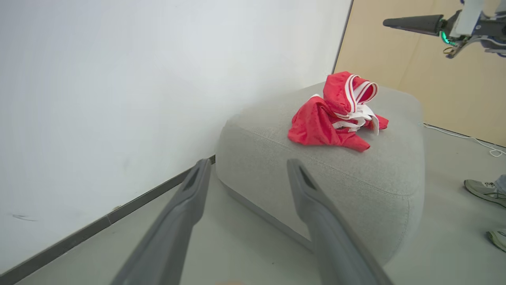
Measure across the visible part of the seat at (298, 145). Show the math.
Actual span: about 50.1 cm
Endpoints: (227, 121), (424, 189)
Span in the image = sqrt((424 - 227)^2 + (189 - 121)^2) = 208 px
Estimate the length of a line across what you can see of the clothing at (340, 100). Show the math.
Actual span: about 16.5 cm
Endpoints: (335, 145), (344, 71)
Span in the image = sqrt((344 - 335)^2 + (145 - 71)^2) = 75 px
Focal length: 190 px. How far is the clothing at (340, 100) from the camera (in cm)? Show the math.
Depth = focal length * actual span / span in the image = 190 * 16.5 / 75 = 41.8 cm
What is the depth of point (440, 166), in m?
1.01
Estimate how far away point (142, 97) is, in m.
0.54
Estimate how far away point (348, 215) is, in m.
0.39
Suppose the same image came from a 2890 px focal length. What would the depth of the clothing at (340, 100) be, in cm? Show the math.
Depth = focal length * actual span / span in the image = 2890 * 16.5 / 75 = 635.8 cm
